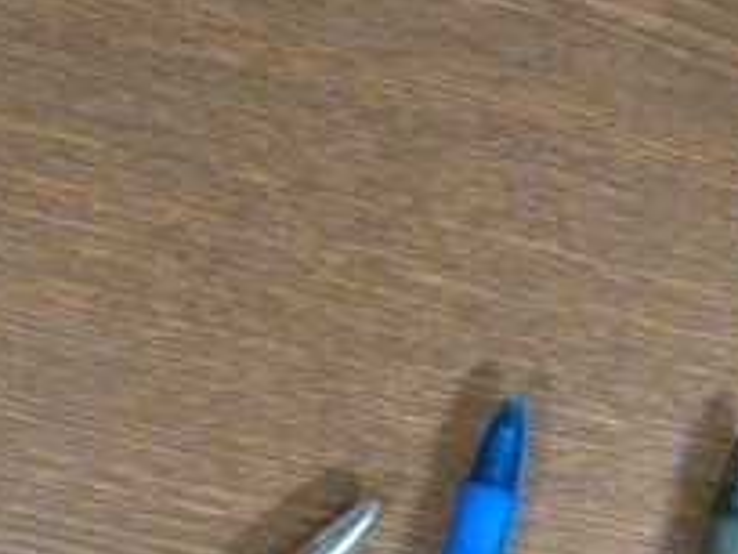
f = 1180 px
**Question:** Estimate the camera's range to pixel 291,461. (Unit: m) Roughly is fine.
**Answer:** About 0.22 meters

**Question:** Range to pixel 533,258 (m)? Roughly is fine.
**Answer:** About 0.23 meters

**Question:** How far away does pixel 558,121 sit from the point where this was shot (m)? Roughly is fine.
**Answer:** About 0.23 meters

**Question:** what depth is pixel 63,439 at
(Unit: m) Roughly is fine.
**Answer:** About 0.22 meters

